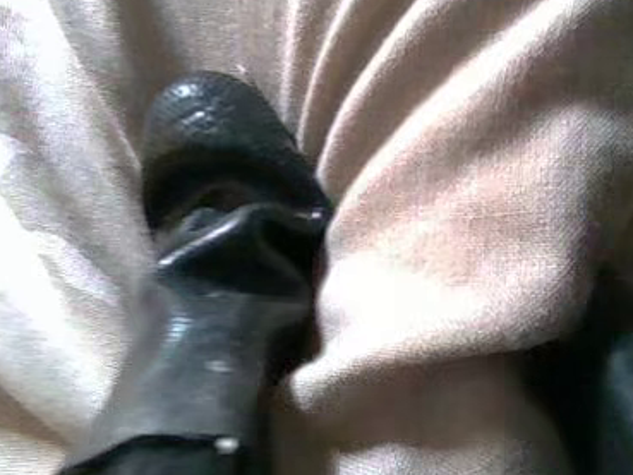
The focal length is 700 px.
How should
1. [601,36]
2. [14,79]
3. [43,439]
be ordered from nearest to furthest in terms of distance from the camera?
[601,36], [43,439], [14,79]

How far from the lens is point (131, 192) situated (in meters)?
0.100

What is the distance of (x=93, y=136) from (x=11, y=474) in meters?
0.046

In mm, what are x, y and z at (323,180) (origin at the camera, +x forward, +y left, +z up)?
(83, -1, 7)

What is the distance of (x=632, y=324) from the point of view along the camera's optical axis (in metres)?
0.064

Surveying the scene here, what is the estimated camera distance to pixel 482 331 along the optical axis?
62mm

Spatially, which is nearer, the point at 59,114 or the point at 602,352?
the point at 602,352

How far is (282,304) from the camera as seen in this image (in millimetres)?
74

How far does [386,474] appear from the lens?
0.063m

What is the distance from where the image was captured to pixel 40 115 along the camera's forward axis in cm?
10.5

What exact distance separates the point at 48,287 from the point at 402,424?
50 millimetres

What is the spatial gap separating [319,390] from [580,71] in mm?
39

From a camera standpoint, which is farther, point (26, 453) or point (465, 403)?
point (26, 453)

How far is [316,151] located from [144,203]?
0.082ft

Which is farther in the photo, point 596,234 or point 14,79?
point 14,79

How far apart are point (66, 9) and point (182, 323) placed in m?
0.060

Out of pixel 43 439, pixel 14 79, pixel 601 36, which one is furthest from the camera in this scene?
pixel 14 79

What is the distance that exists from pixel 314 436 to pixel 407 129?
3.2cm

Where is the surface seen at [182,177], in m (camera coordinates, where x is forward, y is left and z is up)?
(0.090, 0.017, 0.008)

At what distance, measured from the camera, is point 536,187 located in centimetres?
6.2

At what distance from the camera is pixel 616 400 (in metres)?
0.060

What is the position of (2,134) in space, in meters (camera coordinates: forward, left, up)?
(0.104, 0.045, 0.015)

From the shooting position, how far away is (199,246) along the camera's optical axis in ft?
0.256
